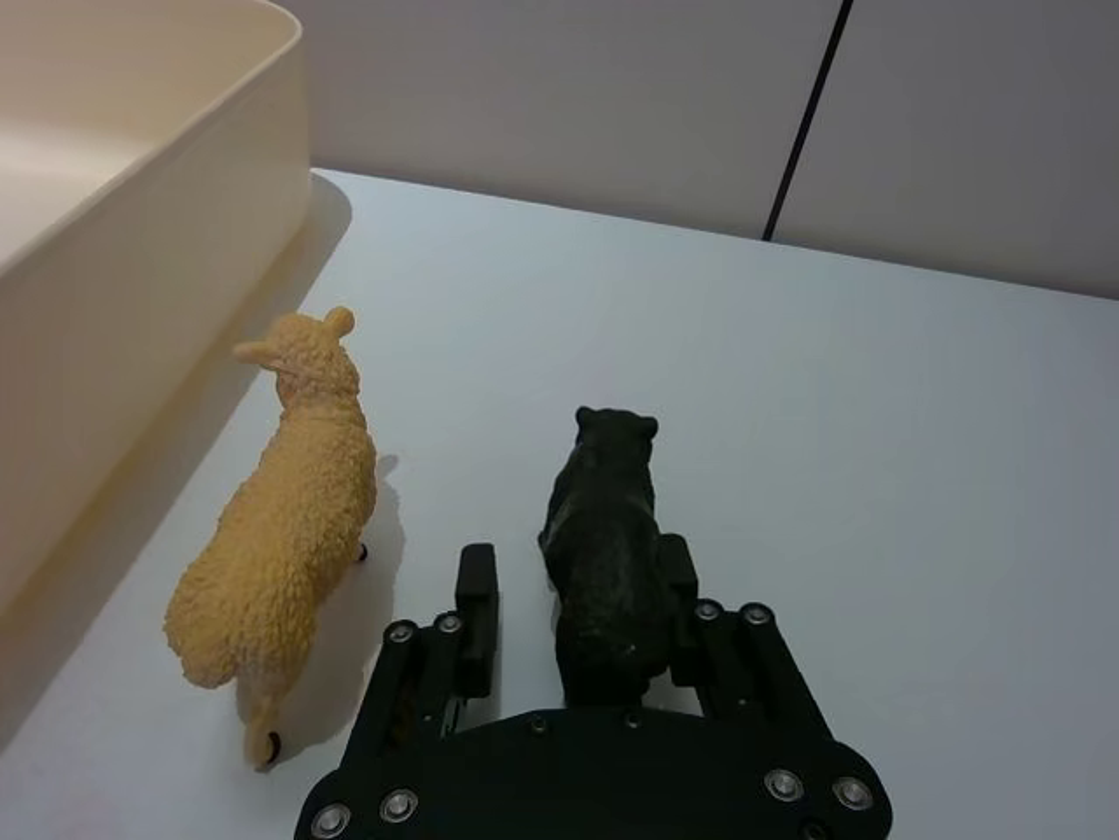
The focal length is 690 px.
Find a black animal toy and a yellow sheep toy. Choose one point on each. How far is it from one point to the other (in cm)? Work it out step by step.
Black animal toy: pixel (604, 527), depth ≈ 15.4 cm
Yellow sheep toy: pixel (289, 508), depth ≈ 14.2 cm
Difference in the image plane ≈ 6.6 cm
Depth difference = 15.4 − 14.2 = 1.2 cm
Straight-line distance = √(difference in the image plane² + depth difference²) = √(6.6² + 1.2²) = 6.7 cm
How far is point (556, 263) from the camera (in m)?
0.321
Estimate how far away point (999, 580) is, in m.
0.224
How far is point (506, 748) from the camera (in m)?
0.110
